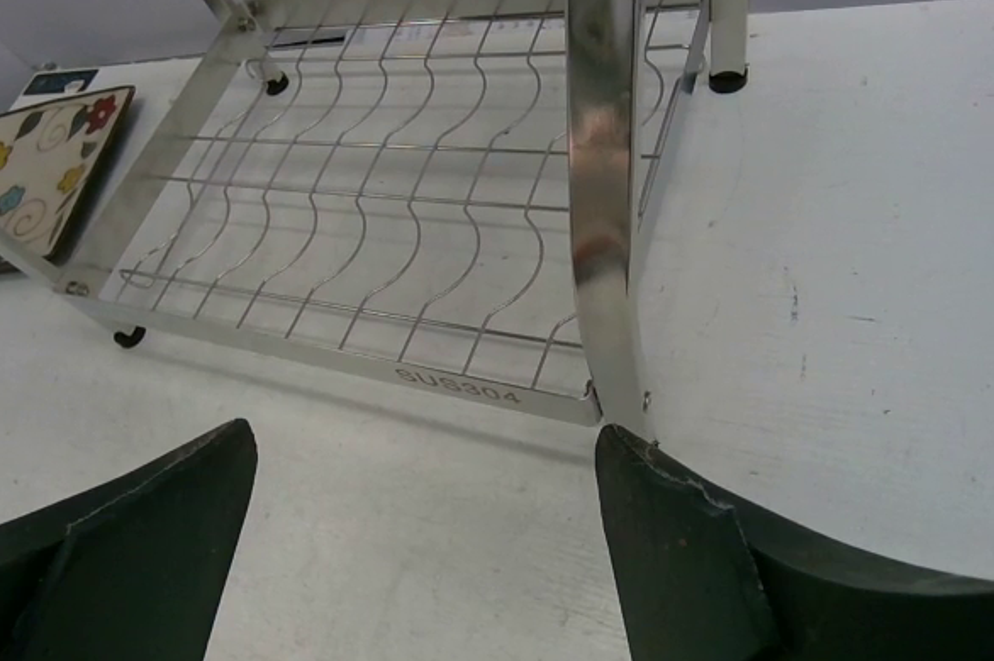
Question: Exercise: find the lateral displacement from the fingertips to the steel dish rack seen at (396, 185). Answer in cm.
Answer: 3.7 centimetres to the left

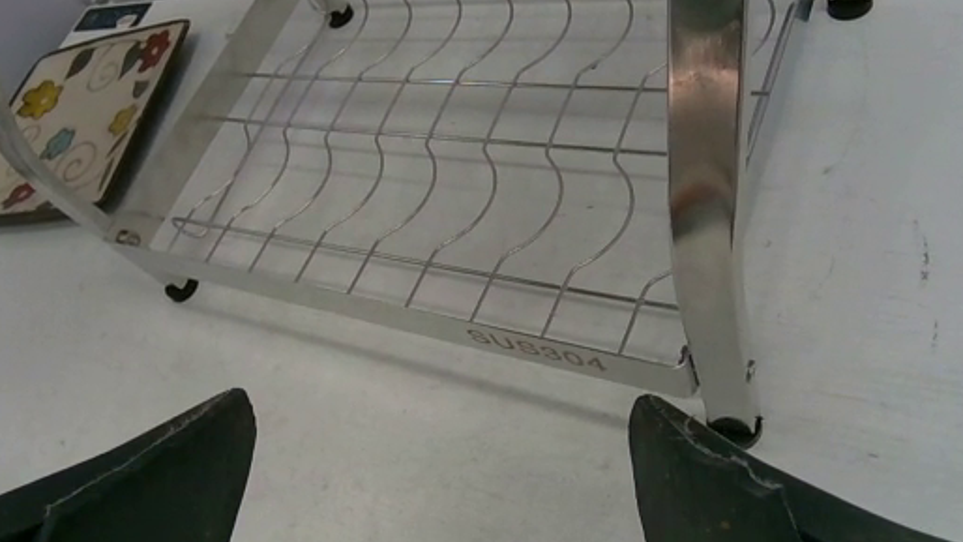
Question: Exercise: find the lateral displacement from the fingertips to the steel dish rack seen at (422, 145). Answer in cm.
Answer: 2.8 centimetres to the left

